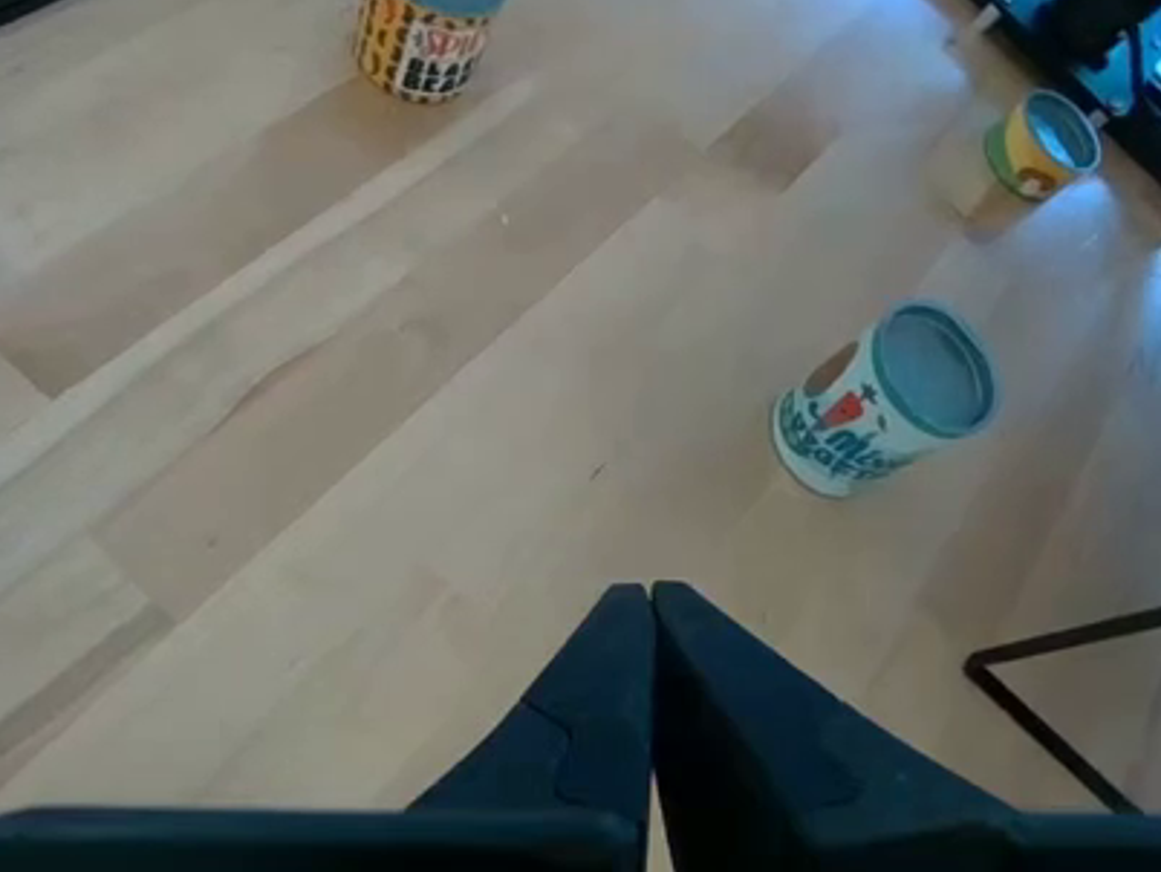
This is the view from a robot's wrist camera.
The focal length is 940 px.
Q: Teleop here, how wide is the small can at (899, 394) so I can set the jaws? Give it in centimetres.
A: 5.9cm
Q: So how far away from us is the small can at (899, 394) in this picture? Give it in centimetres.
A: 39.7cm
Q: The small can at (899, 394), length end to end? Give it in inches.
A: 4.0in
